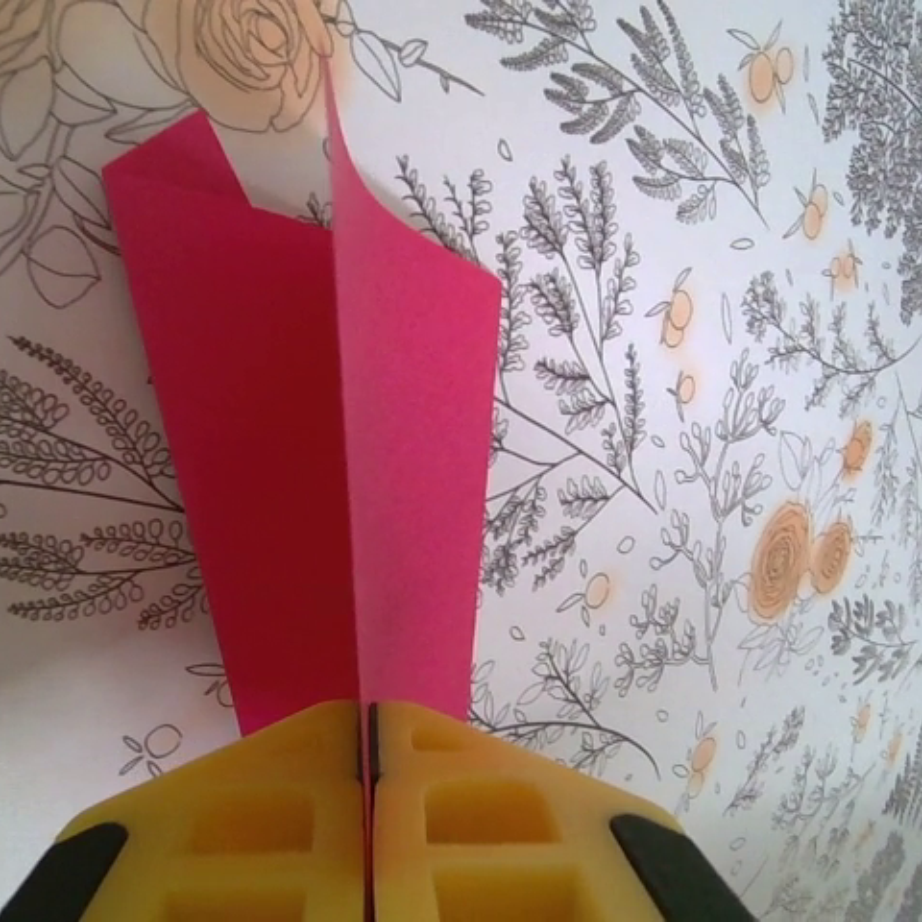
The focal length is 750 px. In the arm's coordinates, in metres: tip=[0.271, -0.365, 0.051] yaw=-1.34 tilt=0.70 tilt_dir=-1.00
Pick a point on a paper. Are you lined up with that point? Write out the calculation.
Paper: at (273, 425)
Spot straight below the gripper: (243, 646)
Error right in the picture ≈ 0.007 m
Error up in the picture ≈ 0.035 m
Picture right, in the arm's axes = (cos(yaw), sin(yaw)) = (cos(-1.34), sin(-1.34)) = (0.229, -0.973)
Picture up, in the arm's axes = (-sin(yaw), cos(yaw)) = (0.973, 0.229)
Move = error right × picture right + error up × picture up = 0.007 × (0.229, -0.973) + 0.035 × (0.973, 0.229) = (0.036, 0.001) m
New position = tip + move = (0.271, -0.365) + (0.036, 0.001) = (0.307, -0.364) m
Length of the move = √(0.036² + 0.001²) = 0.036 m
Lined up (within 0.02 m)? 0.036 ≥ 0.02, so no
